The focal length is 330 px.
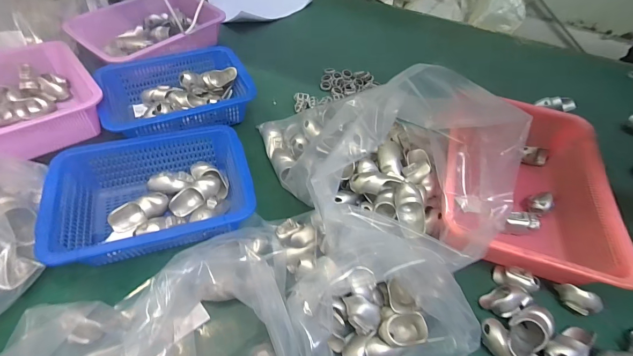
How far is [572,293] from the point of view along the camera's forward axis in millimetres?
469

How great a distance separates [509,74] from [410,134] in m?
0.686

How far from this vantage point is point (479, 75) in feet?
3.509

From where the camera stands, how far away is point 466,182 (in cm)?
45.1

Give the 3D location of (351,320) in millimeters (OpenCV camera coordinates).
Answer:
(43, 175, 401)

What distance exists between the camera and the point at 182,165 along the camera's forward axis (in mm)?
556

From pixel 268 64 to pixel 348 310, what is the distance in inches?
27.54

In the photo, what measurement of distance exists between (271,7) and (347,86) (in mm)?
402

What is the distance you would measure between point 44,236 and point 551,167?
2.708 feet

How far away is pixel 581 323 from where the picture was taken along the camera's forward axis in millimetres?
459

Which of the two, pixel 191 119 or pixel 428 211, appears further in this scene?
pixel 191 119

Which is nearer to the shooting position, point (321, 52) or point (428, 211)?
point (428, 211)

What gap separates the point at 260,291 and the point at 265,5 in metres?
0.864

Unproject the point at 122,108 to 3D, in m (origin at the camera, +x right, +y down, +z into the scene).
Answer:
(-0.377, -0.136, 0.634)

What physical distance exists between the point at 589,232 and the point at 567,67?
2.262 ft

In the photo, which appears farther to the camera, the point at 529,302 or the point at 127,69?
the point at 127,69

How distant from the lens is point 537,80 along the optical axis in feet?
3.315

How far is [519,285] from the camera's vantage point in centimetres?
47.3

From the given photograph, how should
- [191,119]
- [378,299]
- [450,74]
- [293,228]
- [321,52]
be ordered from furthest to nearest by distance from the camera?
[321,52], [191,119], [293,228], [378,299], [450,74]

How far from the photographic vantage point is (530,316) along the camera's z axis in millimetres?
431

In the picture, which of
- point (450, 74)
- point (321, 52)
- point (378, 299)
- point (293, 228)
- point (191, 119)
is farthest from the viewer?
point (321, 52)

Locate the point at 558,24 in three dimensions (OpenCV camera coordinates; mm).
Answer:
(1319, -834, 1773)

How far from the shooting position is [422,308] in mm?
390
